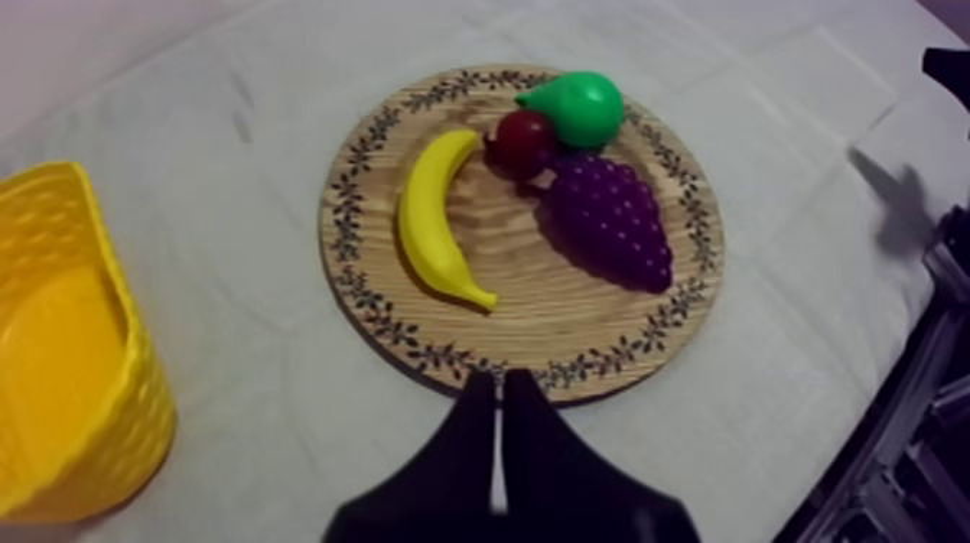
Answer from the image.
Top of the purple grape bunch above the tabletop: 53 millimetres
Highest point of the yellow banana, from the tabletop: 38 millimetres
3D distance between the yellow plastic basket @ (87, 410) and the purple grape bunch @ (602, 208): 412 millimetres
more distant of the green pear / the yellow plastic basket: the green pear
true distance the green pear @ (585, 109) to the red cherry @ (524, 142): 58 millimetres
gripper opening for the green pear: 68 millimetres
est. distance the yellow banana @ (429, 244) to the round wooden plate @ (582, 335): 124 millimetres
